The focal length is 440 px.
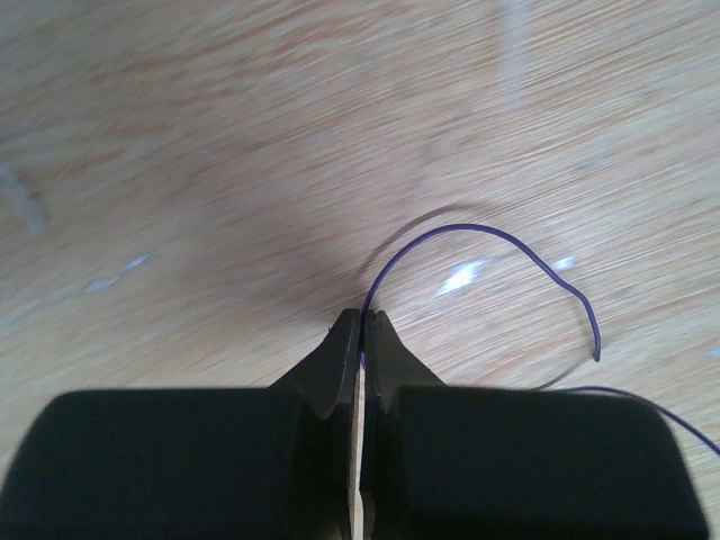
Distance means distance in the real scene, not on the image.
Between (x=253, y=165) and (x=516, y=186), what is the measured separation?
0.081 meters

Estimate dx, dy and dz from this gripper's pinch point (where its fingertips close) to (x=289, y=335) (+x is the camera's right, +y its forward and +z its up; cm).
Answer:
(-1.8, 0.6, -0.5)

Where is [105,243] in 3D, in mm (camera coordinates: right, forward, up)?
(-81, 139, 9)

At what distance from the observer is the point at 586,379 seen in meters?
0.170

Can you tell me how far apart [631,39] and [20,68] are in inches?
6.54

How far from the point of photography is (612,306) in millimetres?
156

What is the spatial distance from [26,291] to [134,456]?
147 millimetres

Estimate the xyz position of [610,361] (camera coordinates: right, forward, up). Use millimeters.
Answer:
(96, 167, -34)

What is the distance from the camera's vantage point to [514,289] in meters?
0.152

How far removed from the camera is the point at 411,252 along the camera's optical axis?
0.144m

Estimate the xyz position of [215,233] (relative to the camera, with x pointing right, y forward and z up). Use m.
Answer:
(-0.045, 0.139, 0.012)

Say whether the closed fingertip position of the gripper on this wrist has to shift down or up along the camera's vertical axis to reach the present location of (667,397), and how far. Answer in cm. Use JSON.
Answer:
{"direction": "down", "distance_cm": 3.3}

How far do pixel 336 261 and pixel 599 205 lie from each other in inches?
3.39

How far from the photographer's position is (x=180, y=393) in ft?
0.114

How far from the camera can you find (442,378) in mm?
167

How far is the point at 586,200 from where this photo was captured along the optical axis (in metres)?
0.139

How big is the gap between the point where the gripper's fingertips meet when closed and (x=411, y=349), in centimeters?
2.9

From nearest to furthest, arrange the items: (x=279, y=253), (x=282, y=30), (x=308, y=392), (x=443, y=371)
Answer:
1. (x=308, y=392)
2. (x=282, y=30)
3. (x=279, y=253)
4. (x=443, y=371)

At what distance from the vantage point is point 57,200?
132 mm

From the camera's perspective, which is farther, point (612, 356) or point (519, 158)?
point (612, 356)

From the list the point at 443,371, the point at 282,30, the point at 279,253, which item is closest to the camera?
the point at 282,30

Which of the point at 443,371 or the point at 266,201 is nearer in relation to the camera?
the point at 266,201

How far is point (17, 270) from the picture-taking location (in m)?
0.141

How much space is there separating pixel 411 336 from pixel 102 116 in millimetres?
118

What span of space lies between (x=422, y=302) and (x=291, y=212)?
5.4 centimetres

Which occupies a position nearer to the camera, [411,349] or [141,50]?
[141,50]

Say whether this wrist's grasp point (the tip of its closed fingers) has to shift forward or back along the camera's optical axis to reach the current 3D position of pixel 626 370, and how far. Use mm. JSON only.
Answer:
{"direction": "forward", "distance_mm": 19}
